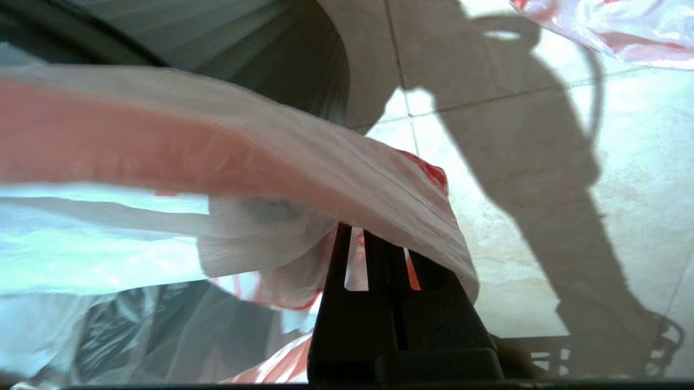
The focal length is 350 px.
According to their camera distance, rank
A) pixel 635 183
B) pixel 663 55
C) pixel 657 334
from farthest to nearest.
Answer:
pixel 657 334
pixel 635 183
pixel 663 55

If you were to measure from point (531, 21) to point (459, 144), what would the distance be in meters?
0.131

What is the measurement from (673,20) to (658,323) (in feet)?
1.486

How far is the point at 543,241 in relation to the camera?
0.453 metres

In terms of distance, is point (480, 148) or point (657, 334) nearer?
point (480, 148)

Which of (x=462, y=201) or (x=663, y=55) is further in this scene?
(x=462, y=201)

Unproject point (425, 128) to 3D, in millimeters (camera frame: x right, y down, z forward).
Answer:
(81, -74, 374)

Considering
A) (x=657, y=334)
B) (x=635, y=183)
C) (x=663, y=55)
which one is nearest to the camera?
(x=663, y=55)

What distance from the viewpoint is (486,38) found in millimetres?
310

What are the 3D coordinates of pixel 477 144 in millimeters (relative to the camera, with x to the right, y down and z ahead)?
(139, -57, 378)

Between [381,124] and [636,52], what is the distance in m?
0.235

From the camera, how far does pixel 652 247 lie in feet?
1.432

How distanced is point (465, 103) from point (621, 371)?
59.2 cm

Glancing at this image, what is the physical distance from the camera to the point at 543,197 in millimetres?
411

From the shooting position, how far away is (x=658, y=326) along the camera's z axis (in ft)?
1.720

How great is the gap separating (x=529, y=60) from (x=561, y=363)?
1.833 feet

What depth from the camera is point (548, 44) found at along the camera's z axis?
30.8 cm

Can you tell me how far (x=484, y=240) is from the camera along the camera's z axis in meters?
0.463

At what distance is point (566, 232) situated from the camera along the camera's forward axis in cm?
43.8

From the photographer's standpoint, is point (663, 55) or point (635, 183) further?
point (635, 183)

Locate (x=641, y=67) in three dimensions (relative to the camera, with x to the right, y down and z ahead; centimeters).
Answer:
(26.4, -11.7, 31.2)

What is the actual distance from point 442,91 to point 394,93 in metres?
0.047

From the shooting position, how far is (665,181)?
0.379 meters
